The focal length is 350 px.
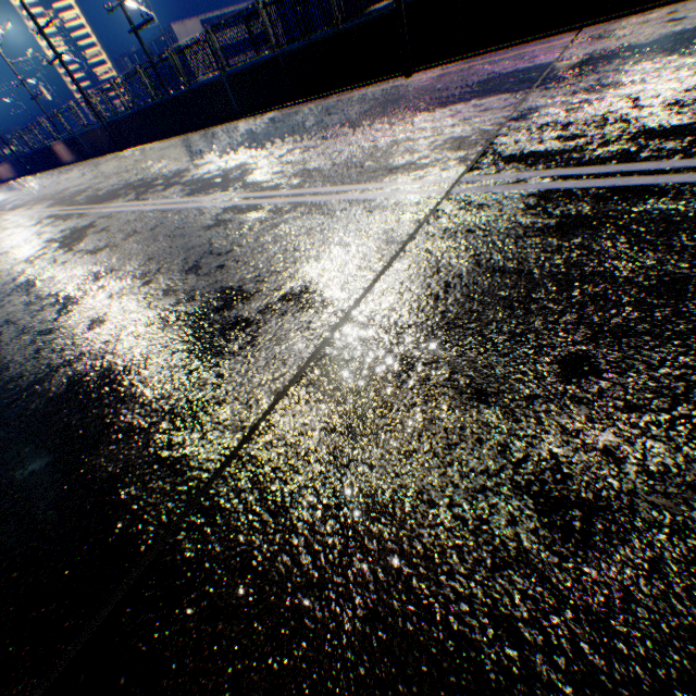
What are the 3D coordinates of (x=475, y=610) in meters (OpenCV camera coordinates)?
(0.41, 0.85, 1.12)

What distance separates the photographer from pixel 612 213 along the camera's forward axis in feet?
7.85

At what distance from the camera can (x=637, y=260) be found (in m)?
2.01

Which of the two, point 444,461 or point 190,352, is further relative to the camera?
point 190,352

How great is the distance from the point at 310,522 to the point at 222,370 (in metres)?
1.32

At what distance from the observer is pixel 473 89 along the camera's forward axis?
6.02 meters

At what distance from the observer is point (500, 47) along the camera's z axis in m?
7.75

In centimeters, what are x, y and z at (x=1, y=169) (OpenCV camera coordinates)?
(-3061, -1581, 3075)

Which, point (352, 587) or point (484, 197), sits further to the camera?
point (484, 197)

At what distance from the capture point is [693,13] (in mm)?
5402

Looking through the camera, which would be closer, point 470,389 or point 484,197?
point 470,389

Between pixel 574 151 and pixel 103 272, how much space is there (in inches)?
224

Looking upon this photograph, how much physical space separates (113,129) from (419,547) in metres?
23.8

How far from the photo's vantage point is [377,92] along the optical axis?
859cm

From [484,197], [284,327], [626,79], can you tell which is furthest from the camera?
[626,79]

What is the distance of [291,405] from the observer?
1992mm

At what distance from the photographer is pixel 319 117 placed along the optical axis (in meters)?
8.48

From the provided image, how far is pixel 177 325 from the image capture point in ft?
10.0

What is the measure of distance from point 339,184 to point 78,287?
3696 millimetres

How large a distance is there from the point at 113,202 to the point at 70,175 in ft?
44.6

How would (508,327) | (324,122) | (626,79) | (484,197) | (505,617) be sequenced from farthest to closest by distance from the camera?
(324,122), (626,79), (484,197), (508,327), (505,617)

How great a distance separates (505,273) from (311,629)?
215 centimetres

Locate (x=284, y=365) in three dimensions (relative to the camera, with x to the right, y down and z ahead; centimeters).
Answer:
(-41, 12, 226)
